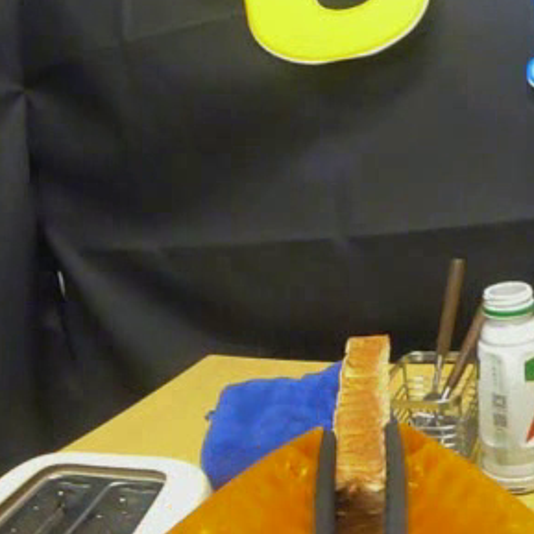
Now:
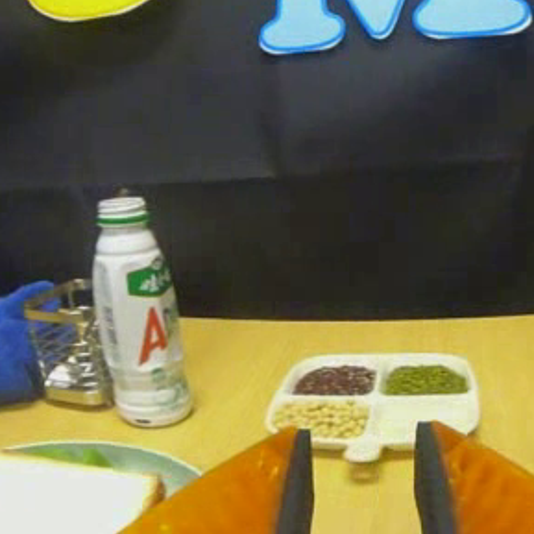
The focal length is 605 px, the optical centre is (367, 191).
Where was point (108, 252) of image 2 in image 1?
[498, 343]
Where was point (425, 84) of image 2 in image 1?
out of view
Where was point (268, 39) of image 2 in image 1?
out of view
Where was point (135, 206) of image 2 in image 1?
[520, 296]
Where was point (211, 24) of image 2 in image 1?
[467, 62]
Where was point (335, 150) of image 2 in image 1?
out of view
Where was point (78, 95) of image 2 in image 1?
[334, 140]
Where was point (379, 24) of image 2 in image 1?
out of view
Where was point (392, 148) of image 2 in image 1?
out of view
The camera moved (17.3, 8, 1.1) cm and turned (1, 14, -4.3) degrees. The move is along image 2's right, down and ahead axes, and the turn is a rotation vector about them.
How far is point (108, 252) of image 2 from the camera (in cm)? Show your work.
Same point in image 1: (498, 343)
Lens distortion: too large to triangulate
Depth by eye ≈ 41.6 cm
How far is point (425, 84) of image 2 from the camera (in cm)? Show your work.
Same point in image 1: out of view, so can't triangulate
Depth by eye ≈ 73.7 cm
